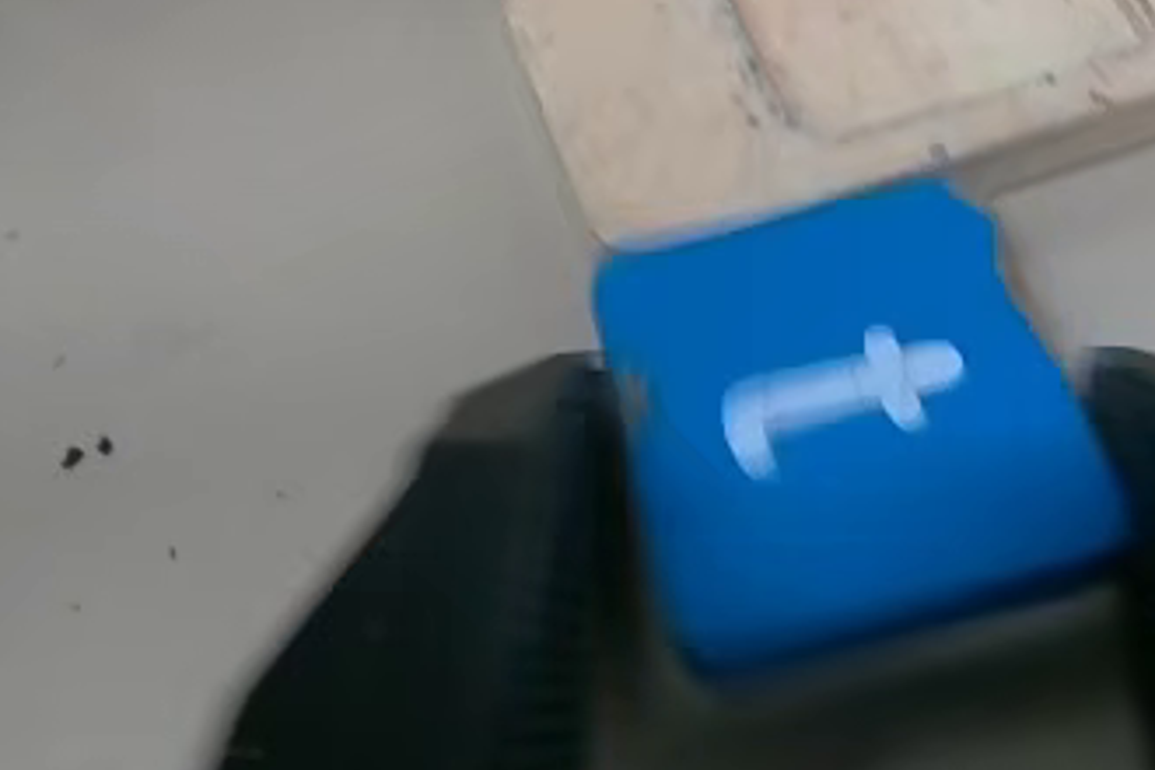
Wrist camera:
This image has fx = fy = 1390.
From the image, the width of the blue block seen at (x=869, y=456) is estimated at 2.8 cm.
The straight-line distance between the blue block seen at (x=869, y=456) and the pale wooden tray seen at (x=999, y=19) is 4.9 cm.
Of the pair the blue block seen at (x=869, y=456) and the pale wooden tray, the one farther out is the pale wooden tray.
